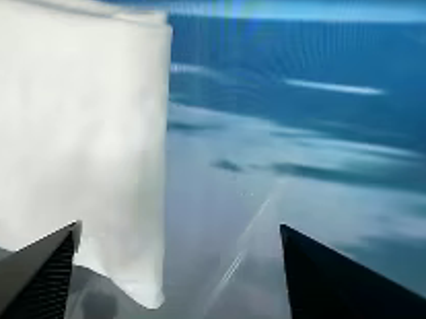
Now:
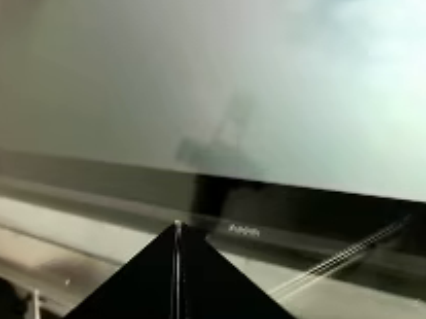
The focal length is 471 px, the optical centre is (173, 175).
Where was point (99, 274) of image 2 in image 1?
out of view
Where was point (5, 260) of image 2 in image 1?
out of view
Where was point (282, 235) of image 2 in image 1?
out of view
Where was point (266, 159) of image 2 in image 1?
out of view
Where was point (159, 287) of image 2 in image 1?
on the gripper
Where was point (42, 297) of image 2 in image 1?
out of view
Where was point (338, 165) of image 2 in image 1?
out of view
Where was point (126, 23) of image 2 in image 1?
out of view
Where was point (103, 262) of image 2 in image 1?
out of view
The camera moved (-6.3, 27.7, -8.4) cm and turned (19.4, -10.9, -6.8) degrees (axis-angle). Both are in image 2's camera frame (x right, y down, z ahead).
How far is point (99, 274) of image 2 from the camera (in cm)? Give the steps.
In image 1: out of view, so can't triangulate
Depth ≈ 50.4 cm
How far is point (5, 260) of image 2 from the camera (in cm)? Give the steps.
In image 1: out of view, so can't triangulate
Depth ≈ 63.5 cm
